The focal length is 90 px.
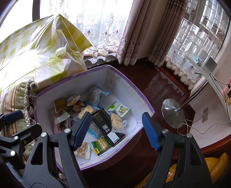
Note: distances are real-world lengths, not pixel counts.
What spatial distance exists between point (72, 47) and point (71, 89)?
180 millimetres

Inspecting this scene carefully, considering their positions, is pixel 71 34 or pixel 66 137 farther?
pixel 71 34

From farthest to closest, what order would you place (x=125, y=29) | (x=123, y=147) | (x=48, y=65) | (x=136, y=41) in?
(x=136, y=41)
(x=125, y=29)
(x=48, y=65)
(x=123, y=147)

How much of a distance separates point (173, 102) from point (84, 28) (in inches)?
55.29

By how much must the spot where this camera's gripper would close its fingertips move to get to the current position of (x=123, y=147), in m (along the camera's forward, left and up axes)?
(0.039, -0.013, -0.090)

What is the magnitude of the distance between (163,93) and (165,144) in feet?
4.37

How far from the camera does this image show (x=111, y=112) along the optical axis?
312 mm

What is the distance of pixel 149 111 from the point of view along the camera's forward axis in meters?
0.26

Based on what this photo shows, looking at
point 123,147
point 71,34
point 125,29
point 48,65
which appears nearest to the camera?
point 123,147

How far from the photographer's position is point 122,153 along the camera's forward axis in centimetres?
23.5

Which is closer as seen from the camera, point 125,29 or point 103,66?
point 103,66

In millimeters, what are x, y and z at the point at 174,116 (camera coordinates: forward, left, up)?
(890, -712, -326)

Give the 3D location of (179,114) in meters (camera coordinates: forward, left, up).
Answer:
(0.918, -0.819, -0.311)

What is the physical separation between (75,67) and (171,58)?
5.044 feet

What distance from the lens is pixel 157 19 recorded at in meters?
0.85

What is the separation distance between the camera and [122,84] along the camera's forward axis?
335mm

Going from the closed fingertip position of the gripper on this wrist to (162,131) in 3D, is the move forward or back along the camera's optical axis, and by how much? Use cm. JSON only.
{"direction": "back", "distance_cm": 5.8}

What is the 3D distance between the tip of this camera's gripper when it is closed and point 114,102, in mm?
243

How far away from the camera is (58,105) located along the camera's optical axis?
0.26 m

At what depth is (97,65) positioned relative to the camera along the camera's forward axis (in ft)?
3.56

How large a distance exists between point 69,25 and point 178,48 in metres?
1.54

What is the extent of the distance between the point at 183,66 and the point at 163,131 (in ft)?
5.09

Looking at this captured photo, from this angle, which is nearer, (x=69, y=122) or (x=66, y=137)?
(x=66, y=137)

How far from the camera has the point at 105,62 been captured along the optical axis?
1.14m

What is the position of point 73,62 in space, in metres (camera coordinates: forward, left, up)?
(0.270, 0.150, 0.095)

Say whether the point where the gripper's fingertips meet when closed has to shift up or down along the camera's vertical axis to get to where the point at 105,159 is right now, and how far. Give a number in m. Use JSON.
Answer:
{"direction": "down", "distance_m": 0.111}

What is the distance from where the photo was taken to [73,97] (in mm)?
296
